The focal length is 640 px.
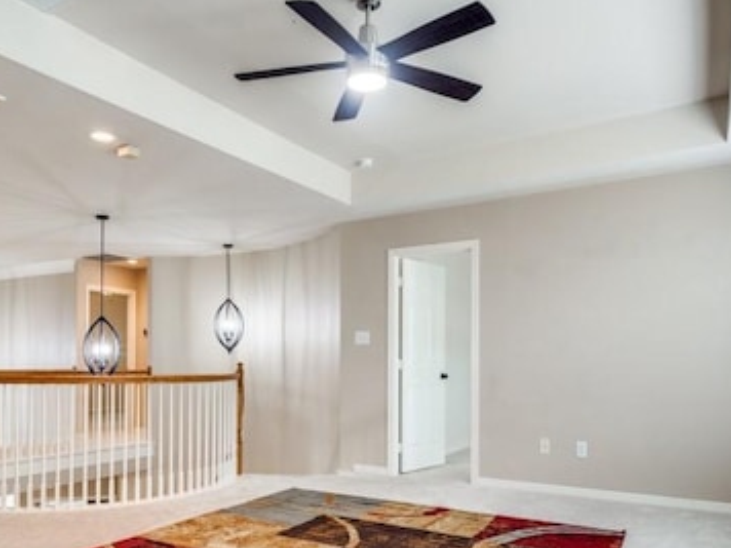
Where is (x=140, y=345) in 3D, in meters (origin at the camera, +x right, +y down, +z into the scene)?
(-3.72, 1.20, 10.19)

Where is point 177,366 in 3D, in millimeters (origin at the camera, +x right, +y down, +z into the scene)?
(-2876, 1421, 9422)

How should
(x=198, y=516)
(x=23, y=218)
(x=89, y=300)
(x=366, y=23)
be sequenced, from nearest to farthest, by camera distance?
(x=366, y=23)
(x=198, y=516)
(x=23, y=218)
(x=89, y=300)

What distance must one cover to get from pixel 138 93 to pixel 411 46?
1713mm

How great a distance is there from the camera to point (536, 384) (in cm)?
539

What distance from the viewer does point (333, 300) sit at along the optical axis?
25.7ft

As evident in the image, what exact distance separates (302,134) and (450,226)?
5.57 feet

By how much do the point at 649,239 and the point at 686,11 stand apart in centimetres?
206

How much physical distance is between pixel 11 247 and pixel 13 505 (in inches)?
179

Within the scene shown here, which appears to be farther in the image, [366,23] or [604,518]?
[604,518]

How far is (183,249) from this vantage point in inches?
352

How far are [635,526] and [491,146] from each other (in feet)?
9.82

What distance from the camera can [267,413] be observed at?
860 cm

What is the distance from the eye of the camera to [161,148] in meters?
4.36

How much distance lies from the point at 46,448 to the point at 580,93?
476cm

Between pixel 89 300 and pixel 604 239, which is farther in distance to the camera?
pixel 89 300

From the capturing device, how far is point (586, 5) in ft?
11.0

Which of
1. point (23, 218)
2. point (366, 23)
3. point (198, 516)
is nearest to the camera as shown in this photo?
point (366, 23)

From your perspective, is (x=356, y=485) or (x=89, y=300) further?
(x=89, y=300)

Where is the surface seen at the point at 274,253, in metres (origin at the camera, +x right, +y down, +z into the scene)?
(-1.27, -0.25, 8.74)

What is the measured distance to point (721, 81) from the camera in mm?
4218

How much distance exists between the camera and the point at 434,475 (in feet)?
19.6

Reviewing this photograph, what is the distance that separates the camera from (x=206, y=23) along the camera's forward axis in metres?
3.38
